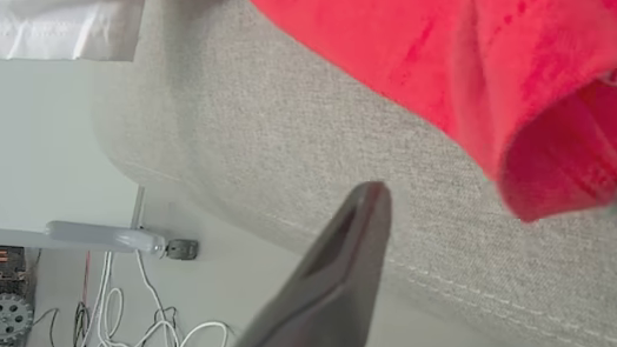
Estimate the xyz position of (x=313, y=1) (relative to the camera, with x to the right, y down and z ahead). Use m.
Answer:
(0.002, -0.055, 0.191)

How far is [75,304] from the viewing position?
72.22 inches

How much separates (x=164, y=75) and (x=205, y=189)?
75mm

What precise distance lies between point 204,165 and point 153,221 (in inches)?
45.59

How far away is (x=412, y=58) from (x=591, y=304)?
7.8cm

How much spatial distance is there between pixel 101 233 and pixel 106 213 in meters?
0.215

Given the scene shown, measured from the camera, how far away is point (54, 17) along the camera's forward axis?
0.308 m

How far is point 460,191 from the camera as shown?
150 millimetres

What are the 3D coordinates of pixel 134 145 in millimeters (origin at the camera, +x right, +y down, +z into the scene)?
(-114, -20, 449)

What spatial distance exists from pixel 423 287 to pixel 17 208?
1.387 metres

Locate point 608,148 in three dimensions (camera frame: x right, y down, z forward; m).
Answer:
(0.056, -0.004, 0.100)

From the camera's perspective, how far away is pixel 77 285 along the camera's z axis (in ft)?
6.062

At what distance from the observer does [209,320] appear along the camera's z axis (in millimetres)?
1137

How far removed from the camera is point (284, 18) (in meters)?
0.204

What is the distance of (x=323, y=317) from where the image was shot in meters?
0.079

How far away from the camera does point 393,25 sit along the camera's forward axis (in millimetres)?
163

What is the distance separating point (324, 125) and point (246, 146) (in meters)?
0.068

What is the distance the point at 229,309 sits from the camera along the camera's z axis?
1.082 m
